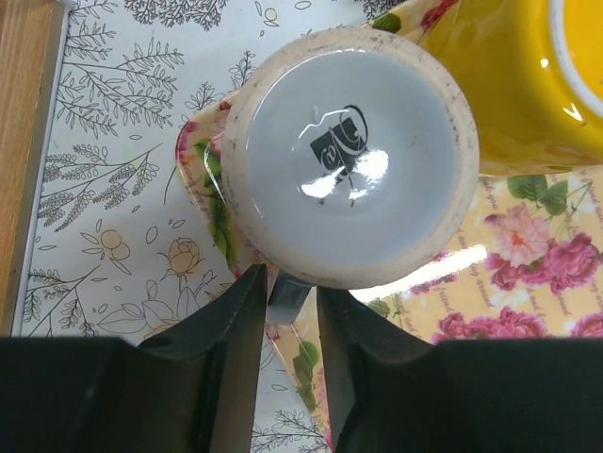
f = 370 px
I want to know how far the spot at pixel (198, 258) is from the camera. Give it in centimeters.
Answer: It's roughly 19 centimeters from the lens.
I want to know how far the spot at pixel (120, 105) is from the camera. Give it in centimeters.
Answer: It's roughly 18 centimeters from the lens.
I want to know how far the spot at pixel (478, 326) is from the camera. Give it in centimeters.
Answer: It's roughly 20 centimeters from the lens.
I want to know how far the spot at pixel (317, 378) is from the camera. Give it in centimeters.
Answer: It's roughly 20 centimeters from the lens.
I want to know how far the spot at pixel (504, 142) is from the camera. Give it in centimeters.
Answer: It's roughly 14 centimeters from the lens.
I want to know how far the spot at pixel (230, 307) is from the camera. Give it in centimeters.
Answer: It's roughly 10 centimeters from the lens.
